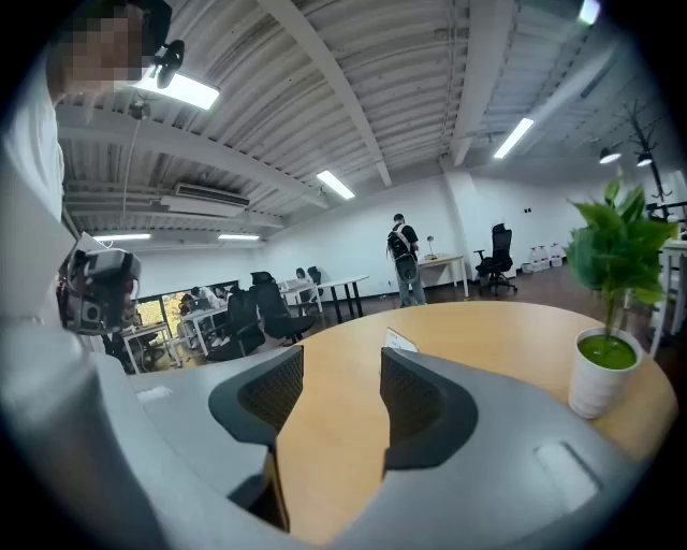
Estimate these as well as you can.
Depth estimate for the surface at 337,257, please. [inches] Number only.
177.5

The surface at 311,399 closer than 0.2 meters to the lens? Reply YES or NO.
NO

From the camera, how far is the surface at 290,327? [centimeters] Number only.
183.6

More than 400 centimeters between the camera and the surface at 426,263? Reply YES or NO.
NO

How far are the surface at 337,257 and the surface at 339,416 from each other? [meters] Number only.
4.300

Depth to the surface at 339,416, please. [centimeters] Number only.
25.3

